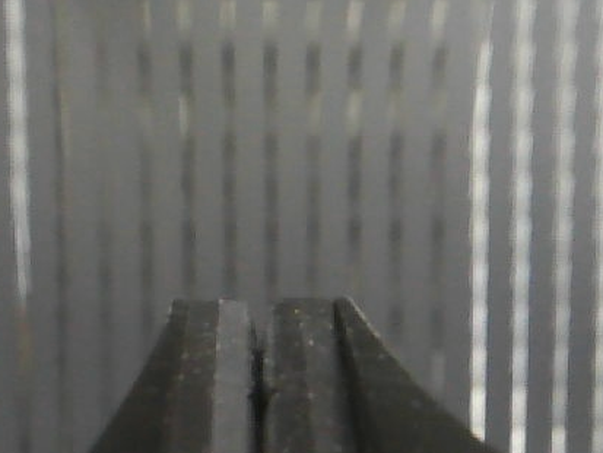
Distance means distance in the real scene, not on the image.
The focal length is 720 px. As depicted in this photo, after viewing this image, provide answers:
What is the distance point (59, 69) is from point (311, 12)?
10.2 cm

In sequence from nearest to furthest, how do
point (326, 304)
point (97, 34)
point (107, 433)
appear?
point (107, 433) < point (326, 304) < point (97, 34)

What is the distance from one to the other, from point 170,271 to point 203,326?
0.190 meters

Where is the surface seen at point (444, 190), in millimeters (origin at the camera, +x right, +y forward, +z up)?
(57, 292, 14)

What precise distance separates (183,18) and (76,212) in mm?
88

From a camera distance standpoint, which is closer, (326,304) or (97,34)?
(326,304)

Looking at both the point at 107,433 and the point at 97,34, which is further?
the point at 97,34

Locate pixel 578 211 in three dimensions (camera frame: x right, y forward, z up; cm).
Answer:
(10.9, 29.6, 0.7)

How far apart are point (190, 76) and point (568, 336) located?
18.1 cm

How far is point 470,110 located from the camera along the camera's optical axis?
28.8 cm

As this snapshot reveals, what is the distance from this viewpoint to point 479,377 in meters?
0.301

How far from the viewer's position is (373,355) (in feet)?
0.312

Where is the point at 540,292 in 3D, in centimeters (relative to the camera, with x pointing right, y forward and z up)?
(9.4, 29.8, -2.6)

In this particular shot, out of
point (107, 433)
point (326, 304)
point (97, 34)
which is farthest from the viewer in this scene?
point (97, 34)

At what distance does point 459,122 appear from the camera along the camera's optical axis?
289 mm

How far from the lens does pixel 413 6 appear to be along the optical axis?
0.925 feet

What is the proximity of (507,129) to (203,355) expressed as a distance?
0.222m

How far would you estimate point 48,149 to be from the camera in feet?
0.916

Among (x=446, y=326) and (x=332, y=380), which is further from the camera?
(x=446, y=326)

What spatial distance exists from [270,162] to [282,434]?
0.680 ft

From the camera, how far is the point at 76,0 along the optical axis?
27.3 cm

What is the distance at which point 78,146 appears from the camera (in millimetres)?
280

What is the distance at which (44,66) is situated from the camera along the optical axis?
0.275 m
